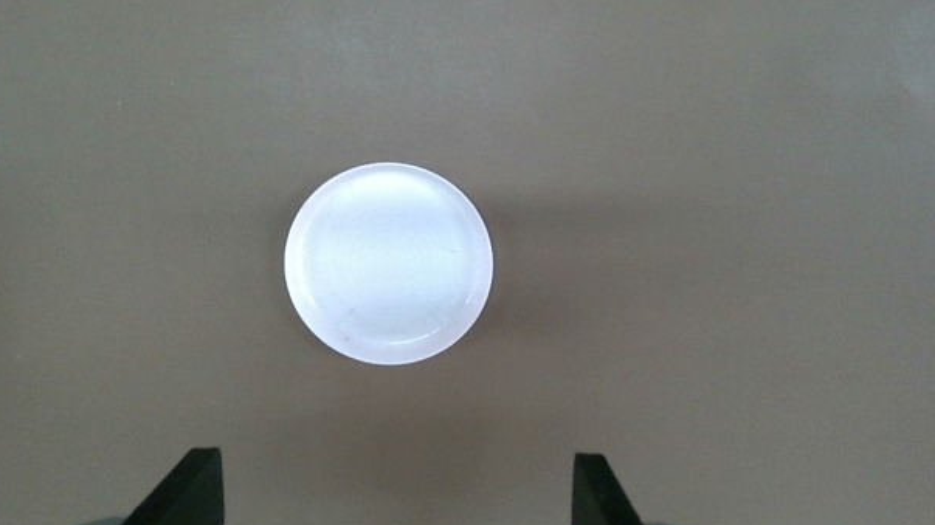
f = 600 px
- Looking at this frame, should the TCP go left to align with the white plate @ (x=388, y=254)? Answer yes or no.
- Yes
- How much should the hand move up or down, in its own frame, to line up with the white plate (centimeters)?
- In gripper coordinates, the vertical delta from the gripper's pointing axis to the white plate is 1.0 centimeters up.
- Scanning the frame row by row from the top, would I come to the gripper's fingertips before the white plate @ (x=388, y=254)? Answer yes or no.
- No.
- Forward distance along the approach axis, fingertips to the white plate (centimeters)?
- Along the tool axis, the white plate sits beyond the tool tip by 38.7 centimeters.
